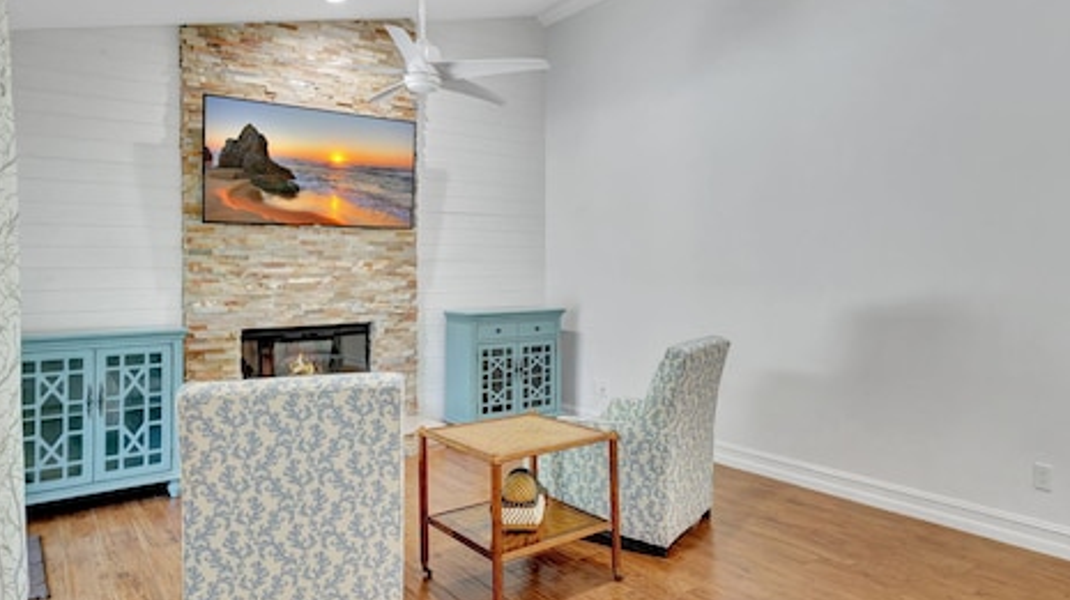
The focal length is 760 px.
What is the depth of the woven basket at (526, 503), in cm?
315.0
